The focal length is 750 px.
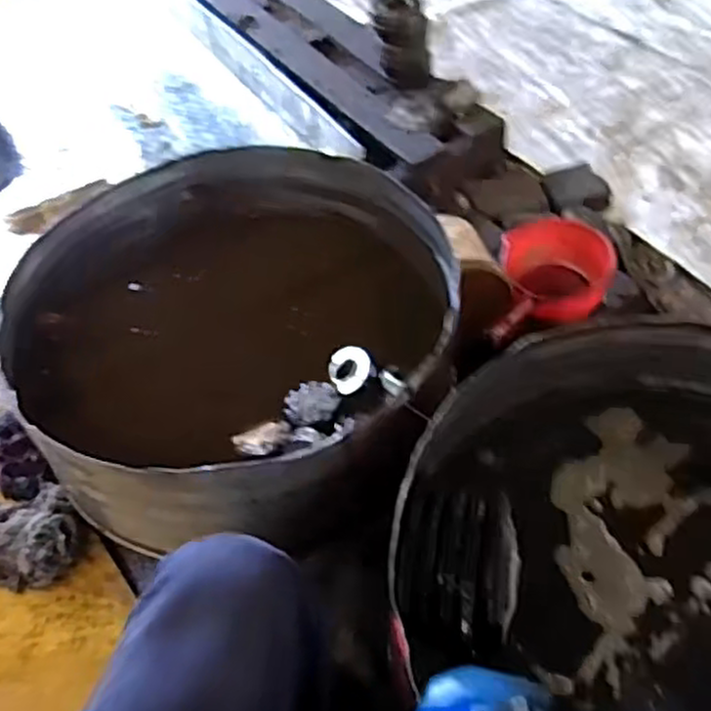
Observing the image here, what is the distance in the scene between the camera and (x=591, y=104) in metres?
1.61

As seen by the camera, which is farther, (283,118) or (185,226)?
(283,118)

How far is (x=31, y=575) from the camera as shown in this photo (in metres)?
0.98

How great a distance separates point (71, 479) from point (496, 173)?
91.1cm

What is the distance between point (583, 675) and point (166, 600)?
1.292ft

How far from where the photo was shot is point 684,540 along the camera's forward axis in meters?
0.76

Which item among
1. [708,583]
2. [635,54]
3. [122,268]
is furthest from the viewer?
[635,54]

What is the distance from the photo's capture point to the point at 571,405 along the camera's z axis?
0.85m

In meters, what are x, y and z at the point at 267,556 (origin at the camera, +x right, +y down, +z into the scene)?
(-0.066, 0.151, 0.562)

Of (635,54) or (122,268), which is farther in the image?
(635,54)

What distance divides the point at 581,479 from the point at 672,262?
2.234 ft

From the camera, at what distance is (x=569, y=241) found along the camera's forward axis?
48.16 inches

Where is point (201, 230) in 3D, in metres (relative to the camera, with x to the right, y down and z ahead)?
(-0.207, -0.169, 1.009)

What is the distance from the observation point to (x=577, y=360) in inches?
33.24

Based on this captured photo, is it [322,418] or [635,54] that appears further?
[635,54]

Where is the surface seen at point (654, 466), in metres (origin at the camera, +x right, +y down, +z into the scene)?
(0.323, 0.120, 0.808)

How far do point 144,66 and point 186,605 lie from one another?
1.31m

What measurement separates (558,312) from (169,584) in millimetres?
786

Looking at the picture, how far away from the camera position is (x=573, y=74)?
65.68 inches

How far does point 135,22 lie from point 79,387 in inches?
39.86

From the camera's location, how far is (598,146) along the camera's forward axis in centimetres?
153.3

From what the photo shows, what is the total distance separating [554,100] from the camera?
5.321 feet

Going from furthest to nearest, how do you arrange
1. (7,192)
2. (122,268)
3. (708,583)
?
(7,192)
(122,268)
(708,583)
